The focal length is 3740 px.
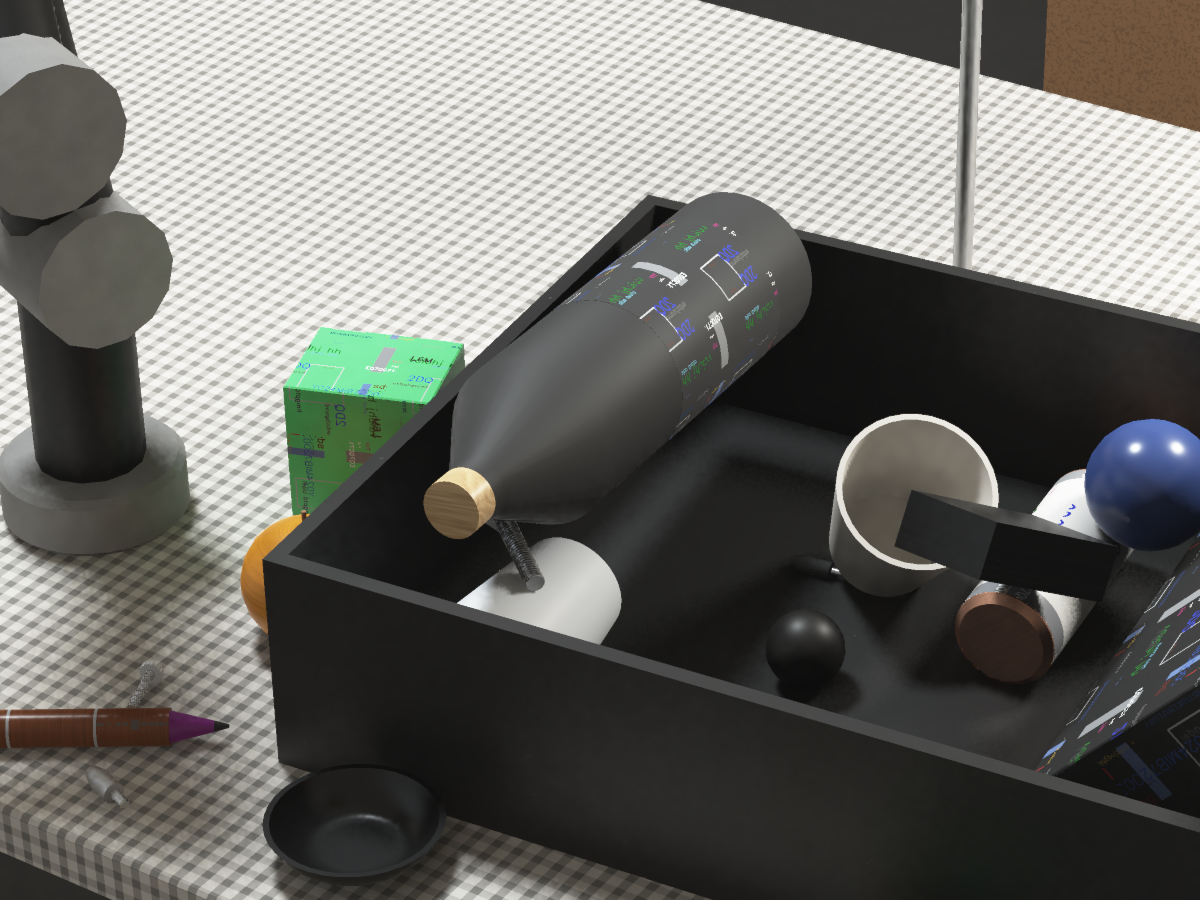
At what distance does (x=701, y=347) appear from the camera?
1.884 m

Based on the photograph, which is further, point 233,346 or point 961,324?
point 233,346

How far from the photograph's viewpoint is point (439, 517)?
5.801ft

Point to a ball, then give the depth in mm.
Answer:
(1146, 485), 1857 mm

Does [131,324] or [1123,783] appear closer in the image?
[1123,783]

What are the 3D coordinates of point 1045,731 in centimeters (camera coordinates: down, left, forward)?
(13.8, -21.9, 183.7)

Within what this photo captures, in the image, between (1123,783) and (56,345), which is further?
(56,345)

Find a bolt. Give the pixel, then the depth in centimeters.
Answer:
(519, 553), 183.0 centimeters

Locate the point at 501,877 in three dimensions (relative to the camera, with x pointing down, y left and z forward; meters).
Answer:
(0.200, 0.046, 1.754)

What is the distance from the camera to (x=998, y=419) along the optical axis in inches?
79.37

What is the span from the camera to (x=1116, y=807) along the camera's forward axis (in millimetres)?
1596

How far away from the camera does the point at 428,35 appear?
8.236ft

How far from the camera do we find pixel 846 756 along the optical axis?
1654 mm

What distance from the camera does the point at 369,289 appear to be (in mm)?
2223

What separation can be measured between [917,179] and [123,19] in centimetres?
57.6

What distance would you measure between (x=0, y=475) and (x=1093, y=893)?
26.60 inches

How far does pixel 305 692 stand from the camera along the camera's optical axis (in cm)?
179.9

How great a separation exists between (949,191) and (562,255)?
24.9 centimetres

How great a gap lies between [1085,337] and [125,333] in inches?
19.71
